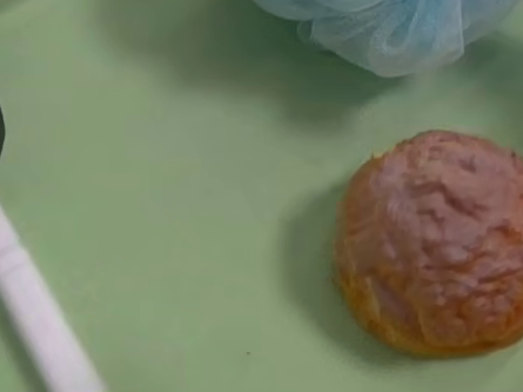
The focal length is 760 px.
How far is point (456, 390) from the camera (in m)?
0.253
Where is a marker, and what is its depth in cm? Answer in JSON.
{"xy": [76, 371], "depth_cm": 23.7}
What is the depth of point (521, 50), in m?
0.333
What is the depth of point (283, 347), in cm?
25.7
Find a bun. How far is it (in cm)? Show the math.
Location: (448, 244)
Opposite edges: (447, 131), (447, 358)
Size in the image = 358 - 131 = 227 px
Actual size: about 7.2 cm
Distance from the camera = focal length * actual size / size in the image = 760 * 7.2 / 227 = 24.1 cm
